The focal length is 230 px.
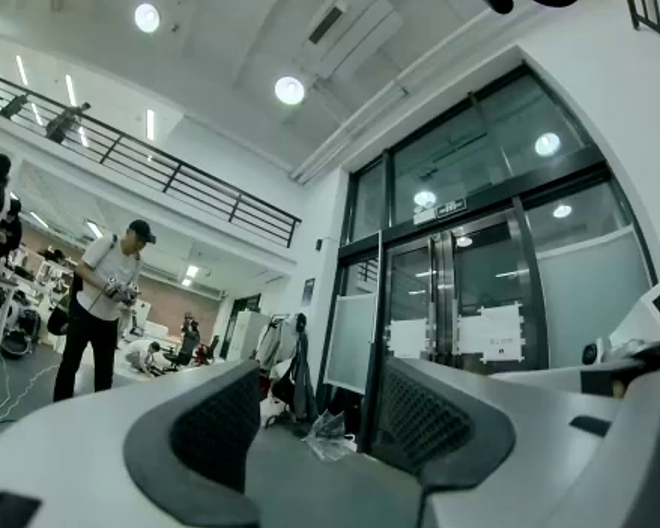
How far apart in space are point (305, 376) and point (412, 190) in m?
3.019

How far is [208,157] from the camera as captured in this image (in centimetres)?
399.5

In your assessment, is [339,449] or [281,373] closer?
[339,449]

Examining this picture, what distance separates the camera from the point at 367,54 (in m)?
2.913

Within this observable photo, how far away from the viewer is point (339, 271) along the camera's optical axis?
149.58 inches

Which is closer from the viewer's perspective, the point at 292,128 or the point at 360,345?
the point at 360,345

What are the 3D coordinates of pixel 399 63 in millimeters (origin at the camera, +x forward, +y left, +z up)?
(3074, -1251, 3498)

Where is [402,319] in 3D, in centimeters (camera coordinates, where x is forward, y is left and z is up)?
(250.4, -82.0, -63.8)

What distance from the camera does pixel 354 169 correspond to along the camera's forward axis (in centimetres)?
440.2

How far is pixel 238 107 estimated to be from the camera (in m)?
4.322

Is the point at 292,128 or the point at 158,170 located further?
the point at 292,128

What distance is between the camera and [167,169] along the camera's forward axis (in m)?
3.448

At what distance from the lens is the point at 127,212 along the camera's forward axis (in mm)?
2894

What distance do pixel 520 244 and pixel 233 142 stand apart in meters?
5.365

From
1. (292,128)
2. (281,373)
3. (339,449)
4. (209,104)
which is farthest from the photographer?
(292,128)

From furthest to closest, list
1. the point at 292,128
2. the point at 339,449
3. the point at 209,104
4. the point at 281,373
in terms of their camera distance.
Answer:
the point at 292,128, the point at 209,104, the point at 281,373, the point at 339,449

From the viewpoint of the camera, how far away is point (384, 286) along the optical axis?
2846 millimetres

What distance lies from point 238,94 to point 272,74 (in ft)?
3.385

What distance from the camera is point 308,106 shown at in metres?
4.383

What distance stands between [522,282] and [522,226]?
1.663 ft

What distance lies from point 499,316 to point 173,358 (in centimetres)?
643.9

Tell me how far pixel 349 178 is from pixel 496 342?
3.879 m

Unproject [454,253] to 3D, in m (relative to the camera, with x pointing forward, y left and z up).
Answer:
(2.223, -1.312, 0.099)
